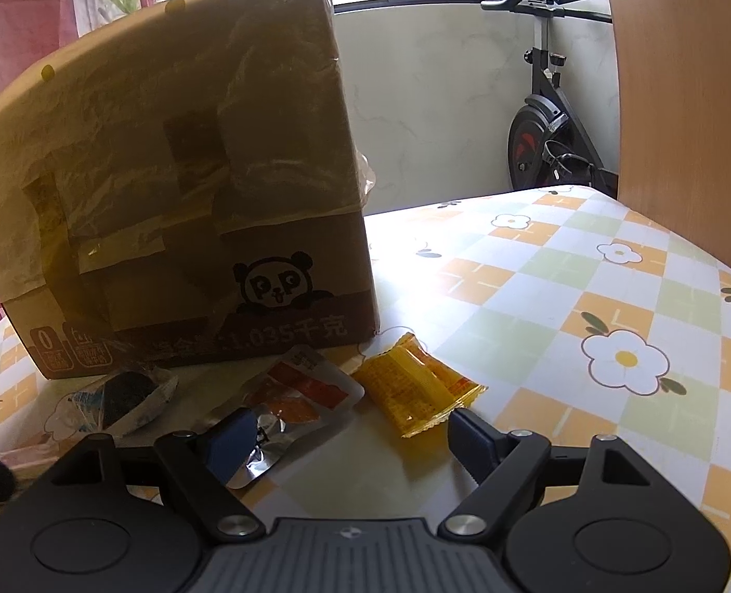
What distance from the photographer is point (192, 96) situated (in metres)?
0.16

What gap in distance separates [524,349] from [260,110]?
186 mm

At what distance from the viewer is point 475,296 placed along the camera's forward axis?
0.26 meters

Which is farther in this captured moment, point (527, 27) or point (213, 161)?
point (527, 27)

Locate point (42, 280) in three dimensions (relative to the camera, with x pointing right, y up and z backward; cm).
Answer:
(-22.0, 1.6, -19.8)

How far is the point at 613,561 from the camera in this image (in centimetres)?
4.0

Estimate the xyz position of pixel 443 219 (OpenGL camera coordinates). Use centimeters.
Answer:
(8.2, 8.2, -39.9)

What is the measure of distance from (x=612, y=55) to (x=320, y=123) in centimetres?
138.0

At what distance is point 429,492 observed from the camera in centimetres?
14.3

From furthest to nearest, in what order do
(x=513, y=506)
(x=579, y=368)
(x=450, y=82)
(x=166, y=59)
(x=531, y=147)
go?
(x=450, y=82) > (x=531, y=147) > (x=579, y=368) > (x=166, y=59) > (x=513, y=506)

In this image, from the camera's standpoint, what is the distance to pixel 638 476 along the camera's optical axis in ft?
0.21

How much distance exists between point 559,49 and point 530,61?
337mm

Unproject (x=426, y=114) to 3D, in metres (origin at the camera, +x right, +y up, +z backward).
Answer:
(0.252, 0.751, -1.466)

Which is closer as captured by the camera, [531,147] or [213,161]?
[213,161]

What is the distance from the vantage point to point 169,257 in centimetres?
19.2

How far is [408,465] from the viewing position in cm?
15.6

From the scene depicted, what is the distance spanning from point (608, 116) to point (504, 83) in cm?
47.3

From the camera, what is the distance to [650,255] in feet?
0.89

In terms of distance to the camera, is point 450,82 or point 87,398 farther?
point 450,82

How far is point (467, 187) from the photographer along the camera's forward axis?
1.63 meters

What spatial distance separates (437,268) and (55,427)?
1.044 ft

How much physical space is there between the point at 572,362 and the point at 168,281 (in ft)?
0.76

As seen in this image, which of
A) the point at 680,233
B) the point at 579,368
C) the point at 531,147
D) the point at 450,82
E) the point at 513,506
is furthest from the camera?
the point at 450,82
